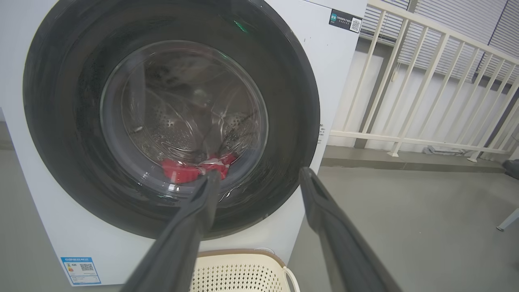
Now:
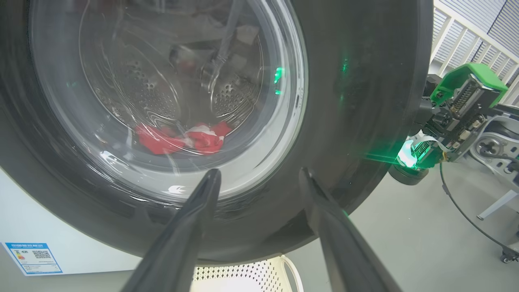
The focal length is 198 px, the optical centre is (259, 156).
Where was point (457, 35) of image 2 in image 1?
[454, 49]
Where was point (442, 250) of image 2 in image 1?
[456, 264]
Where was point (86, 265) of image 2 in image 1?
[120, 276]
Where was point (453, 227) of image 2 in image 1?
[469, 240]
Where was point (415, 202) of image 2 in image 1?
[428, 216]
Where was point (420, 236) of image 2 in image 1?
[432, 250]
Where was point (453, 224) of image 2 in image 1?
[469, 236]
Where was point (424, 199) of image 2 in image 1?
[438, 213]
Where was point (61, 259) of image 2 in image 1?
[101, 271]
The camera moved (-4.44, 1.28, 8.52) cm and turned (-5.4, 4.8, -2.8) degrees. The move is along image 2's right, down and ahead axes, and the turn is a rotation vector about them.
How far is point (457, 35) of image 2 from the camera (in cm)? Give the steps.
Match in image 1: (454, 49)
Lens distortion: too large to triangulate
Estimated depth ~ 120.4 cm
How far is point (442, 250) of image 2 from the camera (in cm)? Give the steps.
Match in image 1: (456, 264)
Lens distortion: too large to triangulate
Estimated depth ~ 79.4 cm
